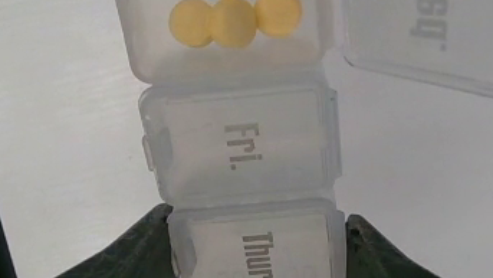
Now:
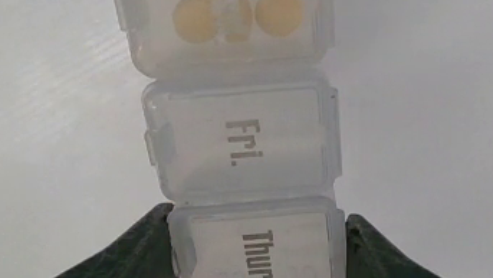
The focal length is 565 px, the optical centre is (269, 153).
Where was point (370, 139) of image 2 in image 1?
[477, 243]
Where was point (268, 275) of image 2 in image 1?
moved
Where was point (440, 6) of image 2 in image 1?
out of view
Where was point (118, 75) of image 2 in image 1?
hidden
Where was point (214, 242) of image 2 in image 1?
moved
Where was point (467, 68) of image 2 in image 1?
out of view
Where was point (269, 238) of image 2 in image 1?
moved
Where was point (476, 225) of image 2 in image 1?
out of view
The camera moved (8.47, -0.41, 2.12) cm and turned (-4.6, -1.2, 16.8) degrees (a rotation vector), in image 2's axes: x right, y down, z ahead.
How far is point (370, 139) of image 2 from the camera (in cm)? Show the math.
Same point in image 1: (477, 243)
Lens distortion: small
Corrected for the turn = (477, 243) rotated by (4.6, 1.2, -16.8) degrees = (500, 133)
Parallax in x = 500 − 370 = 130 px
Pixels from centre = 500 − 269 = 231 px
Depth = (focal length × move right − pixels from centre × move ahead) ÷ parallax = (565 × 8.47 − 231 × 2.12) ÷ 130 = (4785.55 − 489.72) ÷ 130 = 4295.83 ÷ 130 = 33.0 cm
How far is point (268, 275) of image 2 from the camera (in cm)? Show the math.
Same point in image 1: it moved, so can't triangulate
Depth ≈ 12.9 cm
